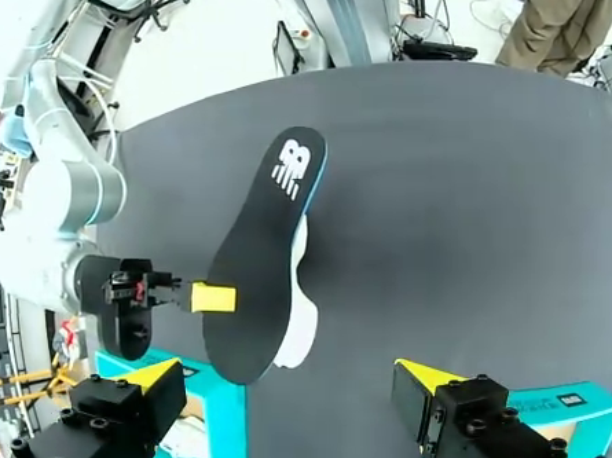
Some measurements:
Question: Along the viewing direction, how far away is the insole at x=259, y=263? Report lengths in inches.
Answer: 10 inches

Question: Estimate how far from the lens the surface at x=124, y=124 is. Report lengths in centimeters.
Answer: 199 centimeters

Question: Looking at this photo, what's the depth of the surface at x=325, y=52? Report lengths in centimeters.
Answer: 111 centimeters

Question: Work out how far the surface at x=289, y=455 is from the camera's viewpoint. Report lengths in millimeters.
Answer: 485 millimeters

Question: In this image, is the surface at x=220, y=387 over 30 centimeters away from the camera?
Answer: Yes

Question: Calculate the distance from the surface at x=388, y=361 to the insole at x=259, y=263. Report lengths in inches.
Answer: 13 inches

